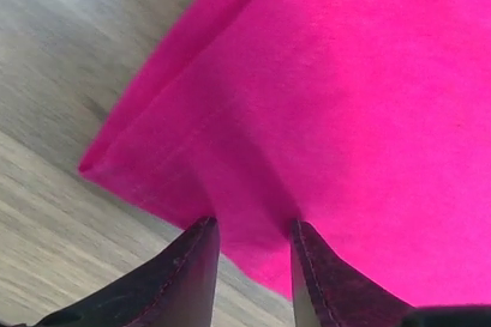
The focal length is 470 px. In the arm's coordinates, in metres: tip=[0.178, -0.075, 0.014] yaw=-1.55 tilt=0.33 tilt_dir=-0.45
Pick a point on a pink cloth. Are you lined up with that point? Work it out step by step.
Pink cloth: at (413, 70)
Spot straight below the gripper: (251, 223)
Gap right in the image ≈ 0.045 m
Gap up in the image ≈ 0.050 m
Image right, in the arm's axes = (cos(yaw), sin(yaw)) = (cos(-1.55), sin(-1.55)) = (0.021, -1.000)
Image up, in the arm's axes = (-sin(yaw), cos(yaw)) = (1.000, 0.021)
Move = gap right * image right + gap up * image up = 0.045 * (0.021, -1.000) + 0.050 * (1.000, 0.021) = (0.051, -0.044) m
Target = tip + move = (0.178, -0.075) + (0.051, -0.044) = (0.229, -0.119) m
Length of the move = sqrt(0.051^2 + (-0.044)^2) = 0.067 m
Lined up (within 0.02 m)? 0.067 >= 0.02, so no
